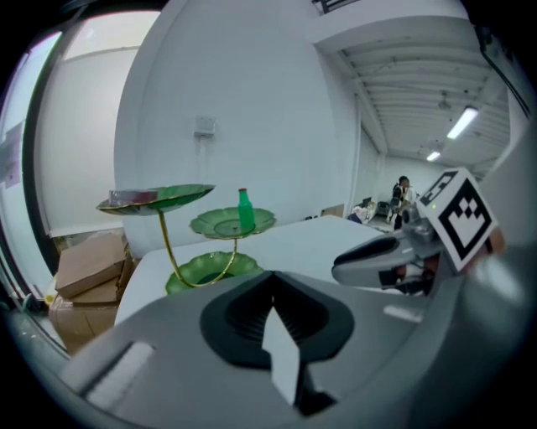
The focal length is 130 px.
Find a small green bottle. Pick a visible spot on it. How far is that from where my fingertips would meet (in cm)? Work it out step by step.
Where the fingertips would meet: pixel (278, 267), depth: about 11.0 cm
Small green bottle: pixel (247, 221), depth: about 29.9 cm
Forward = object depth - fingertip depth = 29.9 - 11.0 = 18.9 cm
Right of the fingertips: about -6.2 cm
Down from the fingertips: about -2.4 cm
Straight-line distance = sqrt(forward^2 + right^2 + down^2) = sqrt(18.9^2 + (-6.2)^2 + (-2.4)^2) = 20.0 cm
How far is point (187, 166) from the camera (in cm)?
46.4
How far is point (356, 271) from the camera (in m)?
0.117
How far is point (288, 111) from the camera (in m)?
0.692
